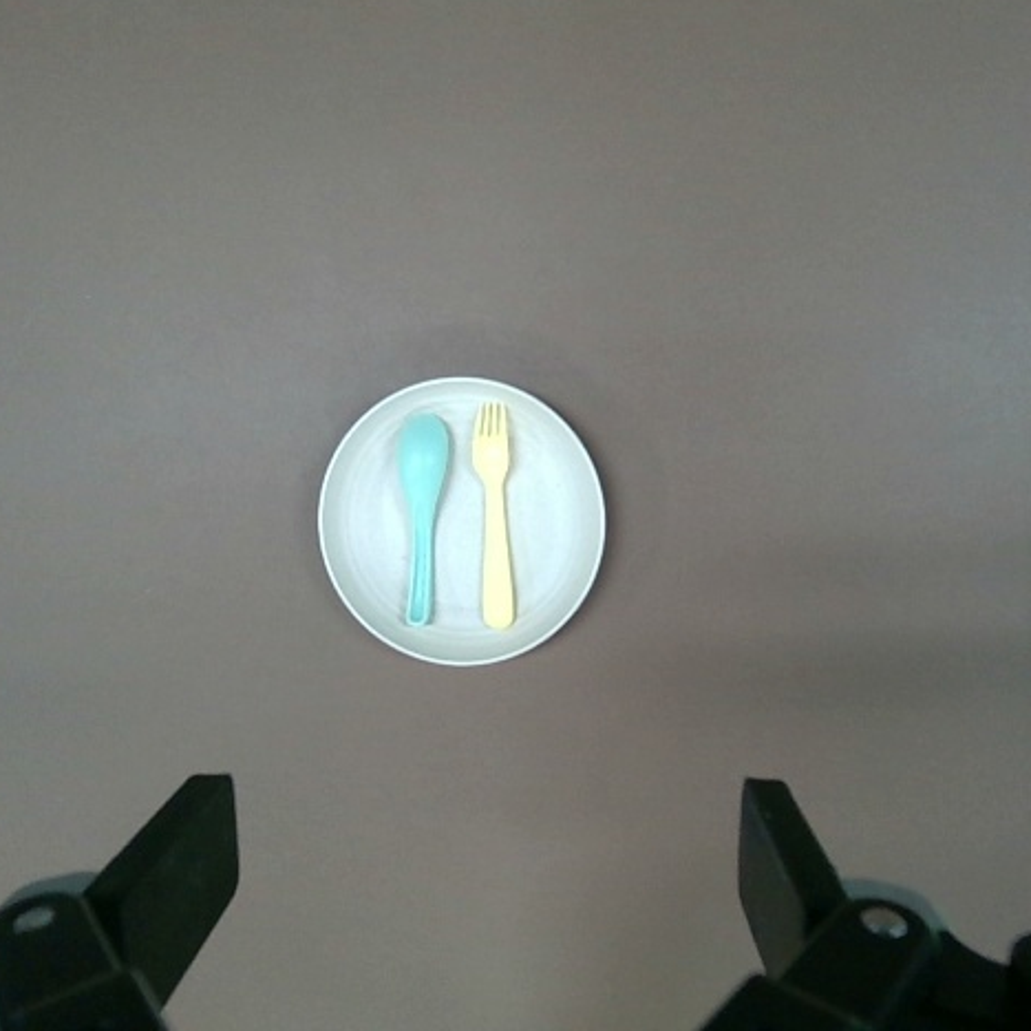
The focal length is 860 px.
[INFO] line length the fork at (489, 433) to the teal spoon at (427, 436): 0.04 metres
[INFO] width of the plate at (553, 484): 0.20 metres
